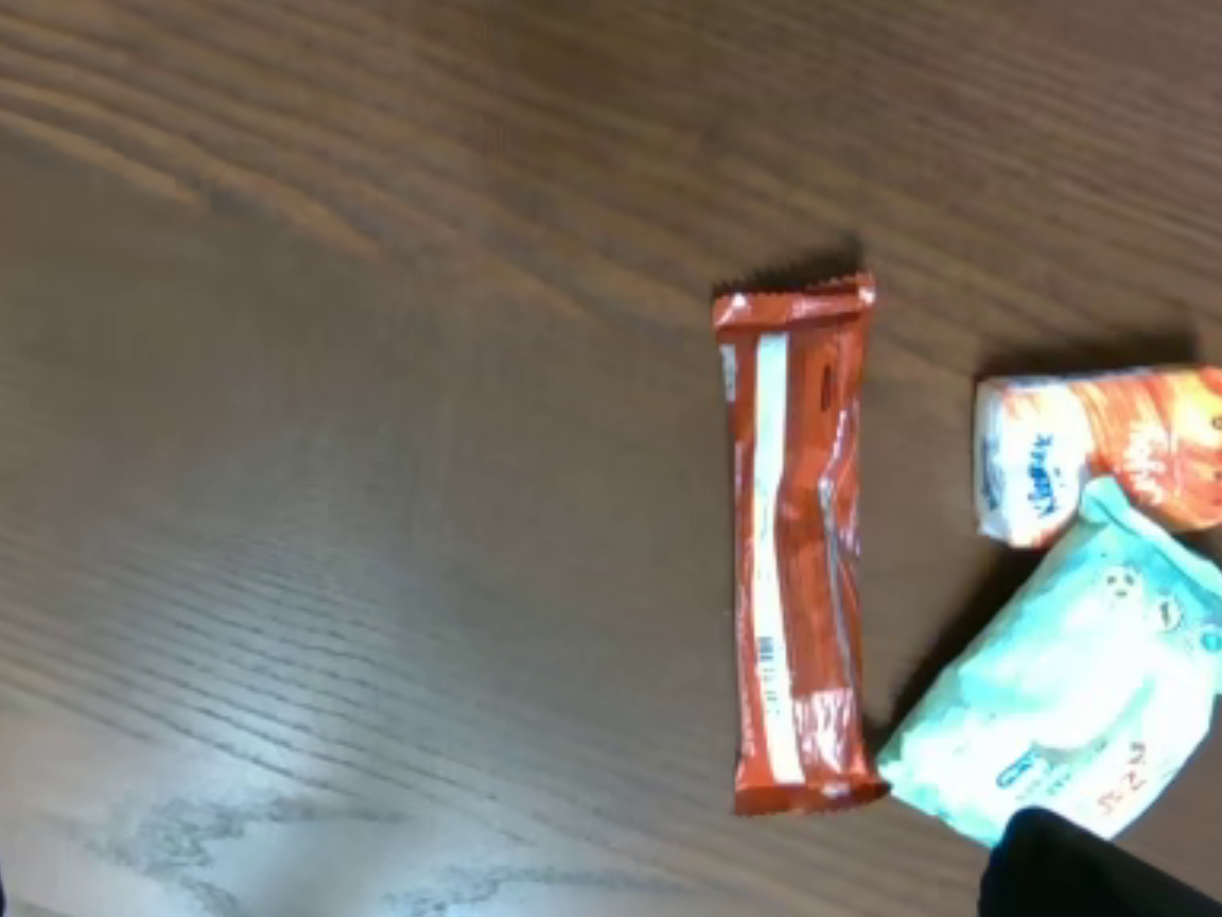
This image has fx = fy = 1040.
[request] Imagine someone sliding the small orange packet located at [1134, 428] over to the brown-orange snack bar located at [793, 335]. Right or left, in the image?
[reply] left
[request] In terms of the image's left and right, which way does the brown-orange snack bar go to reach the teal packet located at [1058, 724]?
[reply] right
[request] Looking from the brown-orange snack bar in the image, is the teal packet located at [1058, 724] up or down?
[reply] down
[request] What vertical direction in the picture is the small orange packet located at [1134, 428] from the teal packet located at [1058, 724], up or down?
[reply] up
